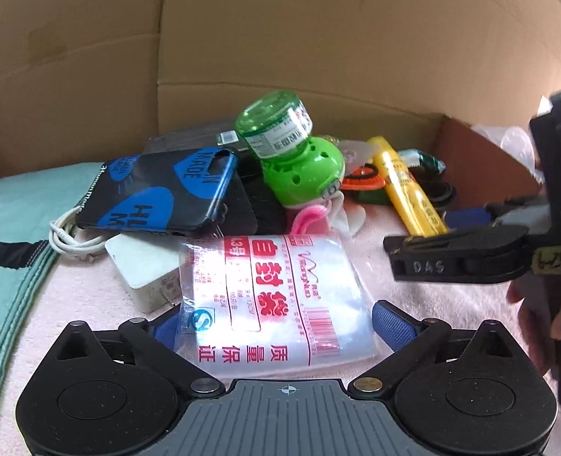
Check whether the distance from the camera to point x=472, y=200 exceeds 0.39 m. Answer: no
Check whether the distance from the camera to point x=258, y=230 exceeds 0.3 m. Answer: no
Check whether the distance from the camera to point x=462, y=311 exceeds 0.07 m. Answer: yes
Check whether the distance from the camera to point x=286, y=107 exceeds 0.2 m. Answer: no
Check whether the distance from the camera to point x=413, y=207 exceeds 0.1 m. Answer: yes
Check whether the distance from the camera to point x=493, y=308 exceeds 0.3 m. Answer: no
